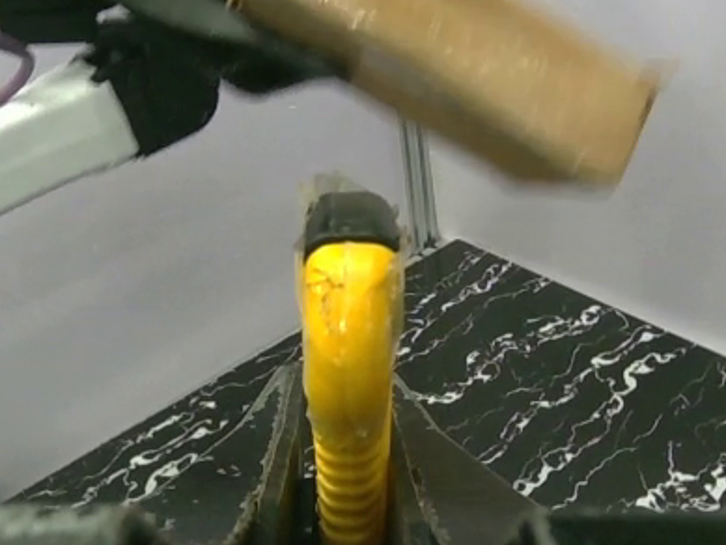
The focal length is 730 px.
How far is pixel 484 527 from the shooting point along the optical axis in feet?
0.233

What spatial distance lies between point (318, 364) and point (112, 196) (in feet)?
2.693

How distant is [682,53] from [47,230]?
694mm

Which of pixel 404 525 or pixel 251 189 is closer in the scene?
pixel 404 525

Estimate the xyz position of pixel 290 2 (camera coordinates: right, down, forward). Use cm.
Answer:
(-2.8, -10.4, 28.4)

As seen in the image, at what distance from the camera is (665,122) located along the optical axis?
31.15 inches

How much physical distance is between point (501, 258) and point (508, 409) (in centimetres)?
31.7

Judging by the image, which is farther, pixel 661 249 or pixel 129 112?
pixel 661 249

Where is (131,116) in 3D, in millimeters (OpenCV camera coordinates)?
(-136, -91, 428)

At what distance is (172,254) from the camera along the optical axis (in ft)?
2.992

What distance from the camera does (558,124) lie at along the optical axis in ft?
1.016

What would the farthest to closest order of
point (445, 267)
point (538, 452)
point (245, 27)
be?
1. point (445, 267)
2. point (538, 452)
3. point (245, 27)

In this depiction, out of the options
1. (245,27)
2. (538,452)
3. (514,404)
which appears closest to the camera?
(245,27)

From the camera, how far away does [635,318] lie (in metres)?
0.930

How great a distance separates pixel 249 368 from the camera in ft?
3.115

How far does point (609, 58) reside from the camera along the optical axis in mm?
324

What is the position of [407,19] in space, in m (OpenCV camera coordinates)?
(0.017, -0.099, 0.289)

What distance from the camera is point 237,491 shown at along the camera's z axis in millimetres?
83

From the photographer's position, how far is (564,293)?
0.996 metres

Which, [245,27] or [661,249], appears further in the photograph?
[661,249]

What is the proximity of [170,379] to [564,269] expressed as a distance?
0.550m

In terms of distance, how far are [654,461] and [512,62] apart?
22.26 inches

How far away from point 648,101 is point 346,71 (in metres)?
0.136
